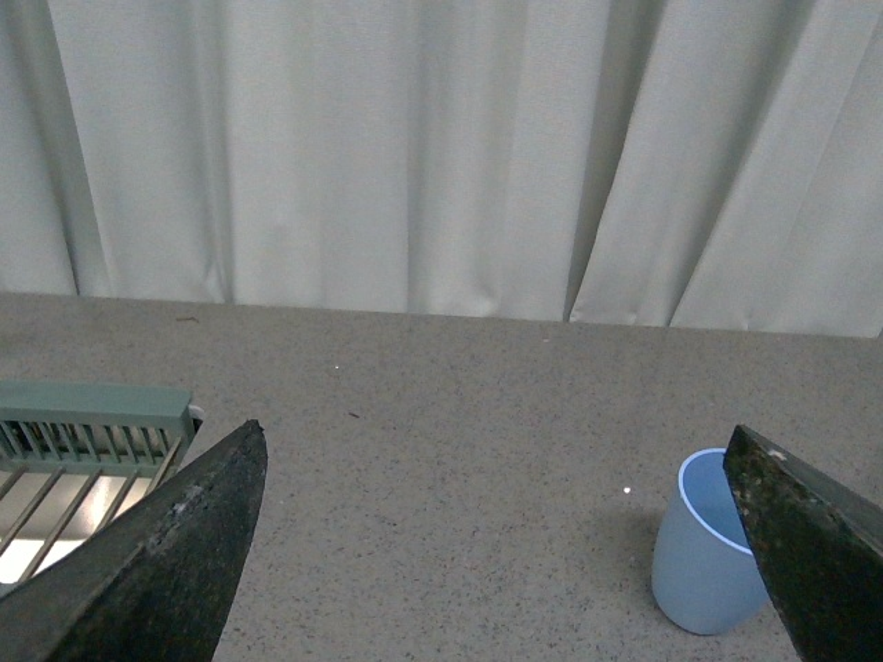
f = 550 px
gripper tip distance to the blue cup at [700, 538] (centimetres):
26
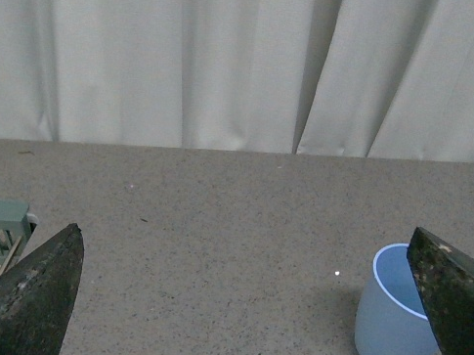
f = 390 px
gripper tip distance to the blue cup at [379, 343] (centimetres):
30
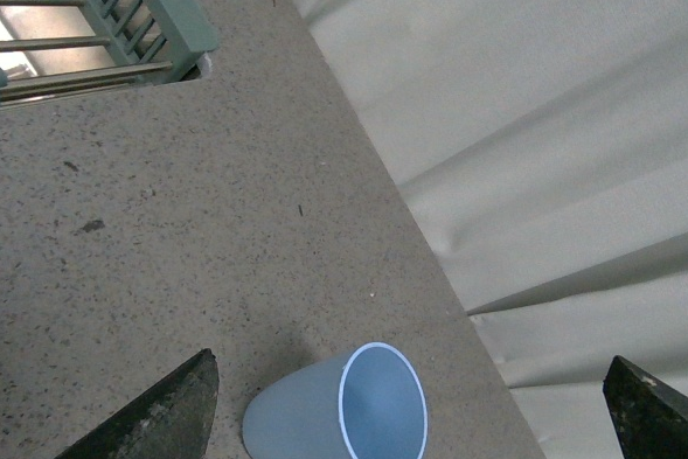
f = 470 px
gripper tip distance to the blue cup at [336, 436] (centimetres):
15
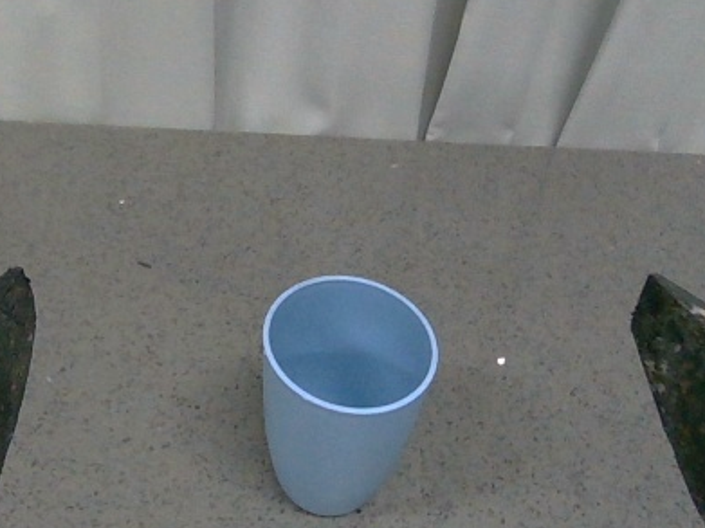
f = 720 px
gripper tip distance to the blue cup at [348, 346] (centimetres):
28
